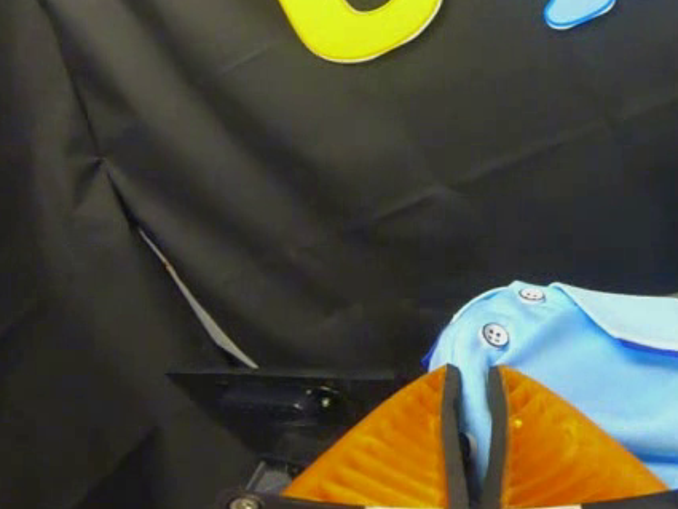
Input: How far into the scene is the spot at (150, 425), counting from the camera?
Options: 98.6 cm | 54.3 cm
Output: 98.6 cm
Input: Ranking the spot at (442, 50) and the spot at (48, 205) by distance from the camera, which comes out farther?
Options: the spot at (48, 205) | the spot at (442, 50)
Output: the spot at (48, 205)
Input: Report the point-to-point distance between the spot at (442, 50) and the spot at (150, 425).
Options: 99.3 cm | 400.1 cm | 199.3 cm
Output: 99.3 cm
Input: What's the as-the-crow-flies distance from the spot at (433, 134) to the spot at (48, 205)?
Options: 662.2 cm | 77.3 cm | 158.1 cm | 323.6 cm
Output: 77.3 cm
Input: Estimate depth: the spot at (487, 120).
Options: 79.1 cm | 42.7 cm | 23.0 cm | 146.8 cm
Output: 79.1 cm
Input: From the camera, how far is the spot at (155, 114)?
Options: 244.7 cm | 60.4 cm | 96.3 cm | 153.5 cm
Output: 96.3 cm
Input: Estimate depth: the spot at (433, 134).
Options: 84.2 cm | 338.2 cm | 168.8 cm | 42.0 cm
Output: 84.2 cm
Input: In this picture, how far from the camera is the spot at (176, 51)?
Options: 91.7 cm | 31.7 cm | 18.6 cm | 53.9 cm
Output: 91.7 cm
